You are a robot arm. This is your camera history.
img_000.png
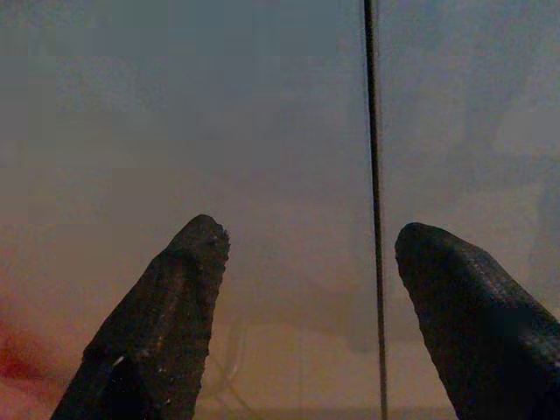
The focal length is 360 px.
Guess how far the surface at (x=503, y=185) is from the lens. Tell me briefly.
Looks like 0.153 m.
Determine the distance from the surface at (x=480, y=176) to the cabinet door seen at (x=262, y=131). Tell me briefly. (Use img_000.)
Estimated: 0.096 m.
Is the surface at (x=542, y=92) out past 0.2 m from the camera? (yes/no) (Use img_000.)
no
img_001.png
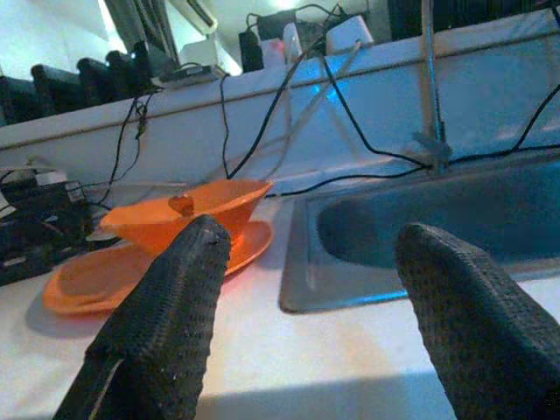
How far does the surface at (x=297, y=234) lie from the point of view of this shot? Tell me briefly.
0.428 m or so.
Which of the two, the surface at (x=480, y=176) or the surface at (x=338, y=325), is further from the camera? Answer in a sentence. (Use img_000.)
That's the surface at (x=338, y=325).
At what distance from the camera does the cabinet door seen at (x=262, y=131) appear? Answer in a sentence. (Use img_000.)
I'd say 0.144 m.
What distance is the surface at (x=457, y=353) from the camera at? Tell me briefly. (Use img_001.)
Somewhere near 0.071 m.
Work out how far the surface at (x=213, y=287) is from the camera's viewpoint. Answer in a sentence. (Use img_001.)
That's 0.090 m.
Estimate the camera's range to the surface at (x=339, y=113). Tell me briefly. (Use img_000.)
Close to 0.137 m.
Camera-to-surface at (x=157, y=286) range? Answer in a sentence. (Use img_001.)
Its depth is about 0.069 m.
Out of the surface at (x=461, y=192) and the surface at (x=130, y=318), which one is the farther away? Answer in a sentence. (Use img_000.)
The more distant is the surface at (x=461, y=192).
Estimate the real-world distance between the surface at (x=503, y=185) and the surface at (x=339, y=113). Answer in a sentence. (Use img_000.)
It's about 0.081 m.
